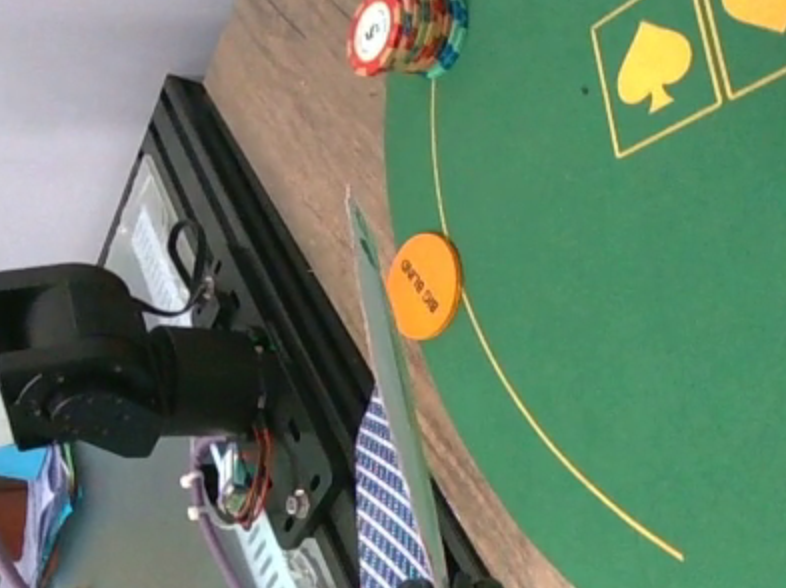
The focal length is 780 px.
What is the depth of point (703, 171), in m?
0.260
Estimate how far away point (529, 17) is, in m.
0.325
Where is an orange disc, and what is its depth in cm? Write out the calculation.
Location: (423, 283)
Opposite edges: (424, 235), (424, 339)
Size in the image = 339 − 235 = 104 px
Physical size ≈ 4.9 cm
Distance from the camera = focal length × physical size / size in the image = 780 × 4.9 / 104 = 36.8 cm
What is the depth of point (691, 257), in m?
0.262
